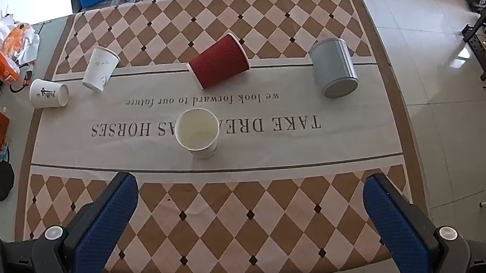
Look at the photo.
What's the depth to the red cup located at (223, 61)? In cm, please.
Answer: 51.9 centimeters.
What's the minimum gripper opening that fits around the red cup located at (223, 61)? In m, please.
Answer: 0.071 meters.
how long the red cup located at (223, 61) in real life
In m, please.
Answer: 0.105 meters.
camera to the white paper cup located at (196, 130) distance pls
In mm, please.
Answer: 452 millimeters.
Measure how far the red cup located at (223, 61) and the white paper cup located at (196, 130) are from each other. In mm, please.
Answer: 148 millimeters.
